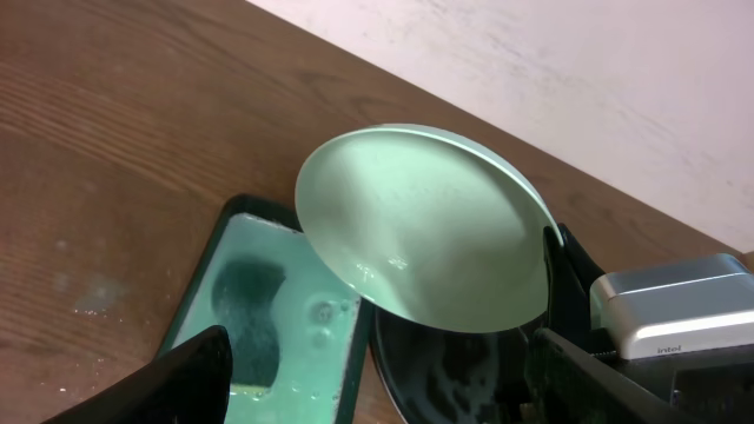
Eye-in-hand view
Input: Is the gripper more to the left than the wet teal rectangular tray at (x=265, y=290) is? Write 1 for yes and 0 for no.
Output: 0
Input: How far does the wet teal rectangular tray at (x=265, y=290) lie from the point of view of this shot (meters)?
Output: About 0.412 m
